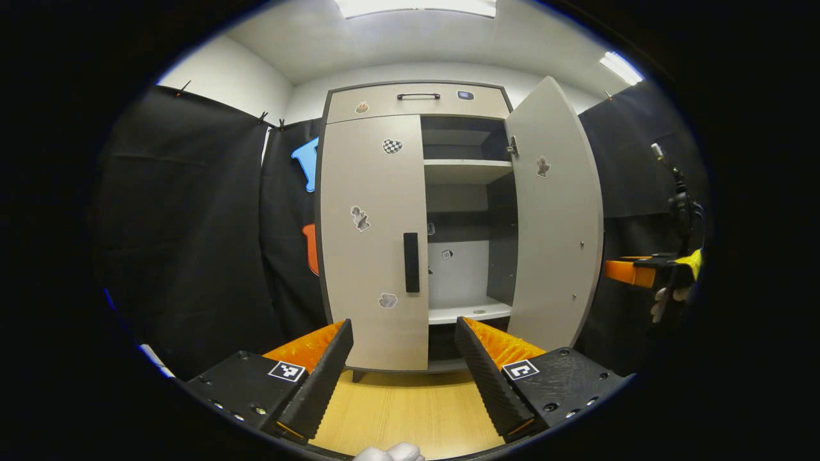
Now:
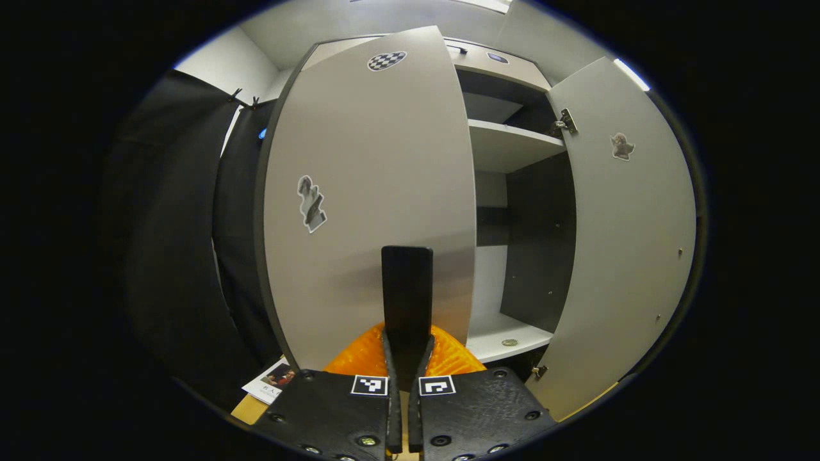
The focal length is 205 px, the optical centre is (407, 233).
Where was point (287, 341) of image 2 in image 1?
[328, 299]
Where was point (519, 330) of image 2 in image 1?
[491, 305]
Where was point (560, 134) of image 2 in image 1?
[510, 157]
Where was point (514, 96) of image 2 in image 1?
[481, 127]
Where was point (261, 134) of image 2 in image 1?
[294, 154]
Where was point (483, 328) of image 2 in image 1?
[467, 303]
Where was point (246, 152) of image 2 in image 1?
[282, 168]
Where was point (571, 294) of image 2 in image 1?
[518, 274]
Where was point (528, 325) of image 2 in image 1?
[502, 302]
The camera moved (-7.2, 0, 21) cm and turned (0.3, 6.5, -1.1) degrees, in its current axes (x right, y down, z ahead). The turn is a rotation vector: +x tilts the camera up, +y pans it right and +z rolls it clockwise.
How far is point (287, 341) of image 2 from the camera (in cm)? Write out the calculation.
In image 1: (328, 299)
Lens distortion: too large to triangulate
Depth by eye: about 23.1 cm
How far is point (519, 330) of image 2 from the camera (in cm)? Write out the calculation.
In image 1: (491, 305)
Lens distortion: too large to triangulate
Depth by eye: about 38.8 cm
